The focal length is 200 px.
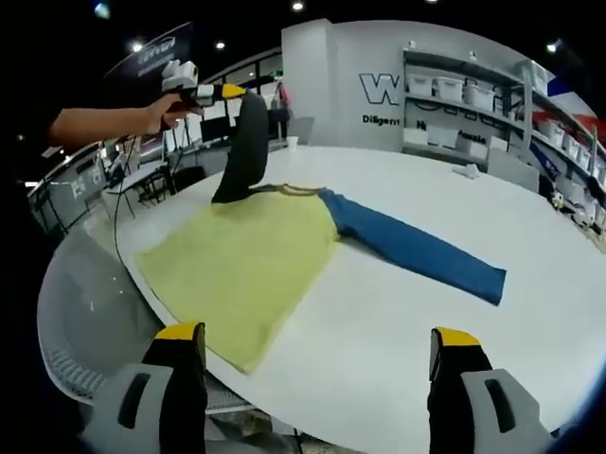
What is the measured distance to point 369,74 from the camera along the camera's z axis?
1921 millimetres

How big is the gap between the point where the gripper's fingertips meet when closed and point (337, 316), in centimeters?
9.1

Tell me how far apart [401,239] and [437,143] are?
2209mm

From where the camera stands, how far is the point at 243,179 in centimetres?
42.3

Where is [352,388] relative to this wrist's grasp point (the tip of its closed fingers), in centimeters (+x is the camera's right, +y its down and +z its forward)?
(2.3, 8.1, 1.3)

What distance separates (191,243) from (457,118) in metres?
2.897

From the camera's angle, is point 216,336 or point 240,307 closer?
point 216,336

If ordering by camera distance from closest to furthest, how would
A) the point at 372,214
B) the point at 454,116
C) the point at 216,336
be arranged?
1. the point at 216,336
2. the point at 372,214
3. the point at 454,116

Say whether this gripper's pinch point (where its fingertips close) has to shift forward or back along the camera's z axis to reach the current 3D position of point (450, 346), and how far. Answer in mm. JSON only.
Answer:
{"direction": "back", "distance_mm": 57}

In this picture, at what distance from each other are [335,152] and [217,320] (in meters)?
0.967

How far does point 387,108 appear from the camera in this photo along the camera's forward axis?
2.103 m

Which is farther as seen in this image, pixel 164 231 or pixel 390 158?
pixel 390 158

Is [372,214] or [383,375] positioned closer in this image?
[383,375]

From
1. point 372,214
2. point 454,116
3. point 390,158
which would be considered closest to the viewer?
point 372,214

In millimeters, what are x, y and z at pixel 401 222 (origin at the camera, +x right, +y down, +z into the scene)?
(170, -27, 362)

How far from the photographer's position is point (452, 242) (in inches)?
11.95

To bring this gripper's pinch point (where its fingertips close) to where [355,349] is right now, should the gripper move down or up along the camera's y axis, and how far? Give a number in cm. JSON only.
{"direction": "down", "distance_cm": 5.7}

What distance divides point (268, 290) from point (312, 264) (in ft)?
0.247

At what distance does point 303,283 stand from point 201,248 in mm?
214

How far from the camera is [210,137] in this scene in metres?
2.412

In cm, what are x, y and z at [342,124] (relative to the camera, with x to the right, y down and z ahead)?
(39.2, -157.4, 246.5)

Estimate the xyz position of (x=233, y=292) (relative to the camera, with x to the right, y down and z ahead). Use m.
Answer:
(-0.108, 0.075, 0.245)

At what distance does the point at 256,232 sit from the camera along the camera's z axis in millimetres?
365

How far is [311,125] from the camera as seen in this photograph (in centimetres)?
209.4

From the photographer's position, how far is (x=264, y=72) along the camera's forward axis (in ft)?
9.189

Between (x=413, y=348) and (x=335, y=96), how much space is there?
291.0cm

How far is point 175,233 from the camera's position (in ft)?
1.272
